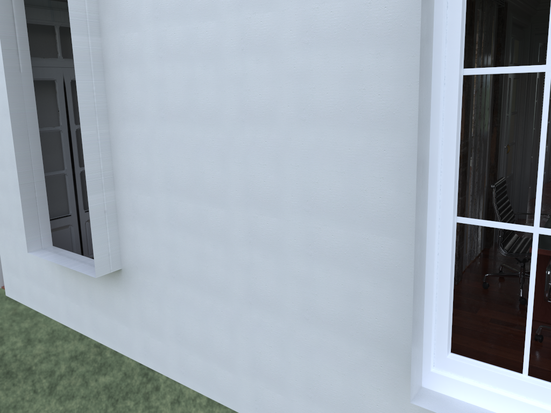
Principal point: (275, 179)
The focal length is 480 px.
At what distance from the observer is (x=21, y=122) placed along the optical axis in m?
3.67

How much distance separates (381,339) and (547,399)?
70 cm

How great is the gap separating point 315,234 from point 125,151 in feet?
4.96

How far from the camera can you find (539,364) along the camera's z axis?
10.8 feet

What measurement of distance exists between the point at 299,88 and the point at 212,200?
87 cm

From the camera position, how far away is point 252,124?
8.08 feet

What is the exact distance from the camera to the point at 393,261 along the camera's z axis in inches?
82.9

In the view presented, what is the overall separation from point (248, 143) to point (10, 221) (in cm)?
301

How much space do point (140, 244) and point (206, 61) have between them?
136 centimetres

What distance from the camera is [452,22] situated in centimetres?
168

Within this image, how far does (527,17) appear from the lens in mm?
6185

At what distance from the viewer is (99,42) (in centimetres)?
310

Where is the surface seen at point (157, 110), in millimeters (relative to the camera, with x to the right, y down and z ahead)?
(-716, -421, 2889)

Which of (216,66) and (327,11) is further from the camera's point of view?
(216,66)

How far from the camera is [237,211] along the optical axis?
263 cm

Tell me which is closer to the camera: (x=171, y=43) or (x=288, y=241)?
(x=288, y=241)

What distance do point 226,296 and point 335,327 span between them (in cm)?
73

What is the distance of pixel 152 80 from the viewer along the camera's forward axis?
287cm

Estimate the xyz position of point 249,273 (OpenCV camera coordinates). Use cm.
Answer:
(-15, 52, 265)

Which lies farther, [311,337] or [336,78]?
[311,337]

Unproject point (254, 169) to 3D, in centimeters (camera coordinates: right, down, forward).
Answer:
(-11, -6, 250)

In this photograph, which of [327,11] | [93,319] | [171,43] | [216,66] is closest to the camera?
[327,11]

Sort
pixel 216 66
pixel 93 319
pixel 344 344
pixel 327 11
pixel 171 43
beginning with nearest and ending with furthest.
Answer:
pixel 327 11, pixel 344 344, pixel 216 66, pixel 171 43, pixel 93 319
